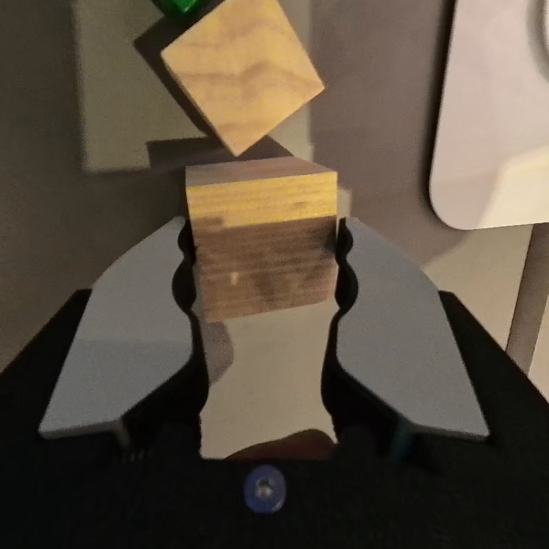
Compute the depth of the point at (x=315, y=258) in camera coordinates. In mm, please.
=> 129
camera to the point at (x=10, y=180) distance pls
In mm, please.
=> 138
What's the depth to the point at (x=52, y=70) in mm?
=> 126
